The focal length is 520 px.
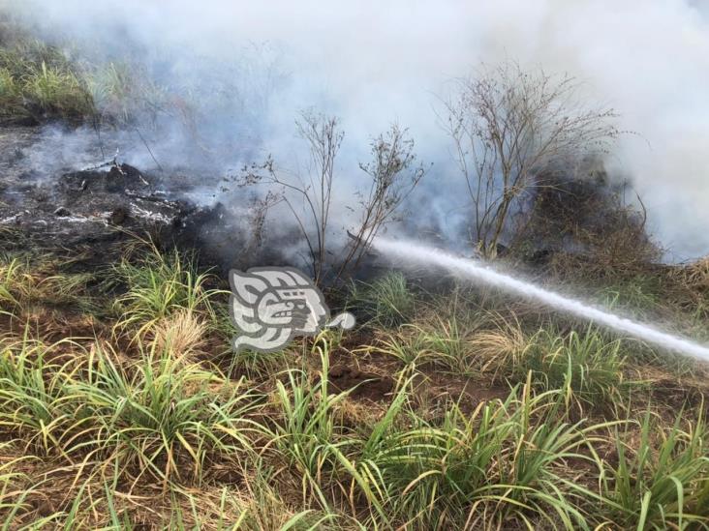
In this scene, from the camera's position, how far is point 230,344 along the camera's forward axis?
3568mm

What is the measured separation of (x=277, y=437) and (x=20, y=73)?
7.27m

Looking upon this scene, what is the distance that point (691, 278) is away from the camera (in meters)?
4.91

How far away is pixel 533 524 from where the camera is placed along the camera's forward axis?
7.51ft

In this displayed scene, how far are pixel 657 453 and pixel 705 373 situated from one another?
144cm

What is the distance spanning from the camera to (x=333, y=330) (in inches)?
155

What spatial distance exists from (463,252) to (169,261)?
9.35 feet

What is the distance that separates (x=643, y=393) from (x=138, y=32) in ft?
25.3

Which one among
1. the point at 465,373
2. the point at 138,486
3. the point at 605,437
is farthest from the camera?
the point at 465,373

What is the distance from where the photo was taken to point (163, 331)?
352 cm

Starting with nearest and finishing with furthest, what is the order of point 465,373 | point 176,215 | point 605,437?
1. point 605,437
2. point 465,373
3. point 176,215

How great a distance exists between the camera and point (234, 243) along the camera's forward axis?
194 inches

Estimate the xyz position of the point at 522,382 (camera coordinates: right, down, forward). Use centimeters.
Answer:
(107, 75, 334)

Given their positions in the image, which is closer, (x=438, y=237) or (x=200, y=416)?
(x=200, y=416)

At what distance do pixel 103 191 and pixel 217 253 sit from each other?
161 centimetres

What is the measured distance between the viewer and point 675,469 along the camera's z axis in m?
2.27

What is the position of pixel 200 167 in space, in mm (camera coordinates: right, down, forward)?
(-1777, -1132, 6070)

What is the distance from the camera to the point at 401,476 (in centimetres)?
242

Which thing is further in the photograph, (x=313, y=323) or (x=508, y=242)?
(x=508, y=242)

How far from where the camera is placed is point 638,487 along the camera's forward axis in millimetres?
2230

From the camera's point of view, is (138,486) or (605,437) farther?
(605,437)

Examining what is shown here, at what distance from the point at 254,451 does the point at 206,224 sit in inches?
119

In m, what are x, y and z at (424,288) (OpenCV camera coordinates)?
(0.63, 0.21, 4.68)
